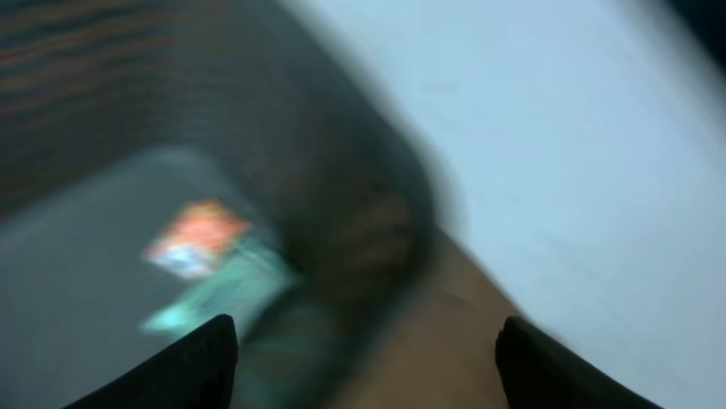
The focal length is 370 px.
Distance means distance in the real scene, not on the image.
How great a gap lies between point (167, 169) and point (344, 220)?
23.2 cm

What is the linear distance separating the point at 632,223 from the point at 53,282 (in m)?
0.62

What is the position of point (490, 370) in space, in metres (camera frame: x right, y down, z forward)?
(0.195, 0.259, 0.573)

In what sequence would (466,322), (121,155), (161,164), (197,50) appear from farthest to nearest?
(466,322), (161,164), (121,155), (197,50)

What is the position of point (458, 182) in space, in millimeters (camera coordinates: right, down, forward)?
(139, -35, 552)

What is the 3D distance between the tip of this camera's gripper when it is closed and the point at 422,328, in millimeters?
480

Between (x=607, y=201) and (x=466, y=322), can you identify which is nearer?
(x=607, y=201)

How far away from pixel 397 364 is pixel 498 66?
1.321 feet

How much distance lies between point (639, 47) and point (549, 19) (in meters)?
0.08

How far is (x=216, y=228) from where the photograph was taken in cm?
41.6

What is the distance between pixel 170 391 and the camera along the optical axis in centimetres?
6.6

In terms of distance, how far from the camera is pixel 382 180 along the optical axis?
287 mm

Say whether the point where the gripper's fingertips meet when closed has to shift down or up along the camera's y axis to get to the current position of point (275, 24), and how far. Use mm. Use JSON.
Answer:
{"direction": "up", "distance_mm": 159}

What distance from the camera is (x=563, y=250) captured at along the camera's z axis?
0.51 m

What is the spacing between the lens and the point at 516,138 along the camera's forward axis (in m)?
0.46

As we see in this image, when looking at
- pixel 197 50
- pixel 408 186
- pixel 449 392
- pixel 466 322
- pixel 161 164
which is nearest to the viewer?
pixel 408 186

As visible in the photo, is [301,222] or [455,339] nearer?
[301,222]

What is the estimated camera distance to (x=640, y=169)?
39.7 cm

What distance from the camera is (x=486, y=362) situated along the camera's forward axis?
22.60 inches

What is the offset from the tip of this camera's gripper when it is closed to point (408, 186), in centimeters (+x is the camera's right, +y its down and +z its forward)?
(3.3, -4.7, 17.8)

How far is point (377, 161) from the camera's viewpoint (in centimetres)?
28.2

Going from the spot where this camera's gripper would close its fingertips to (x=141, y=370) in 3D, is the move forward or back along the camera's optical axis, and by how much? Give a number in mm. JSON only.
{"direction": "back", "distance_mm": 31}

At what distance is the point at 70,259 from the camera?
354 millimetres

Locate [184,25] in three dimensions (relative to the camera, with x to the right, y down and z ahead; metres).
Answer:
(-0.140, -0.138, 0.281)

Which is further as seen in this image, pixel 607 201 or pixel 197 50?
pixel 607 201

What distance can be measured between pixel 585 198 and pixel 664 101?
0.446 feet

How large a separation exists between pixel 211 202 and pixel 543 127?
1.316 feet
